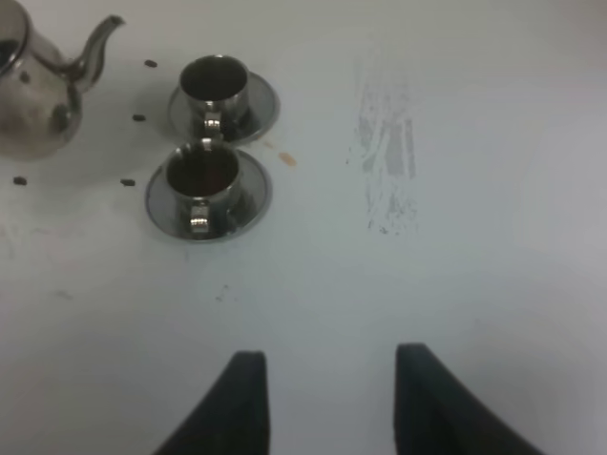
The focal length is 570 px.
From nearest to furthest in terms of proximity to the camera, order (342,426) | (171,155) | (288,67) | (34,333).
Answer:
(342,426)
(34,333)
(171,155)
(288,67)

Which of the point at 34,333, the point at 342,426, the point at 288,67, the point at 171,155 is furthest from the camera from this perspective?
the point at 288,67

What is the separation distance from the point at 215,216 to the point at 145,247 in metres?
0.058

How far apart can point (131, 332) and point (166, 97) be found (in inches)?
8.51

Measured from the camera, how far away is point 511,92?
49.4 cm

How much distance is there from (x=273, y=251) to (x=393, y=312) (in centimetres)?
9.6

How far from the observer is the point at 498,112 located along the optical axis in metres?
0.482

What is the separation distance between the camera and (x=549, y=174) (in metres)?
0.444

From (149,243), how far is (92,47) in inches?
5.43

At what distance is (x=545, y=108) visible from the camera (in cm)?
48.3

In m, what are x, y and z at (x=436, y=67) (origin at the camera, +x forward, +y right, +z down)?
(0.516, 0.118, -0.143)

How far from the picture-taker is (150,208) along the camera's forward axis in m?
0.429

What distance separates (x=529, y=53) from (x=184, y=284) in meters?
0.366

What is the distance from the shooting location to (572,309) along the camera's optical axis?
0.381 metres

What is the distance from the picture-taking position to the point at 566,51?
0.524 m

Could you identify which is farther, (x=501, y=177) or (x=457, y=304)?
(x=501, y=177)

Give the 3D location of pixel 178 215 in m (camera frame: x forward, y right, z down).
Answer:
(0.414, -0.090, -0.009)

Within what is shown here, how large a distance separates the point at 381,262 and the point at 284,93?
0.186 metres

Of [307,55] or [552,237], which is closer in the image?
[552,237]

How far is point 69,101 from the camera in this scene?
1.167 ft

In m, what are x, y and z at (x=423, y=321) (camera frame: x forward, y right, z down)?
(0.377, 0.078, 0.062)

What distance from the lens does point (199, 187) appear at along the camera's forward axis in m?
0.436

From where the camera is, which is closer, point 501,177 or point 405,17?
point 501,177
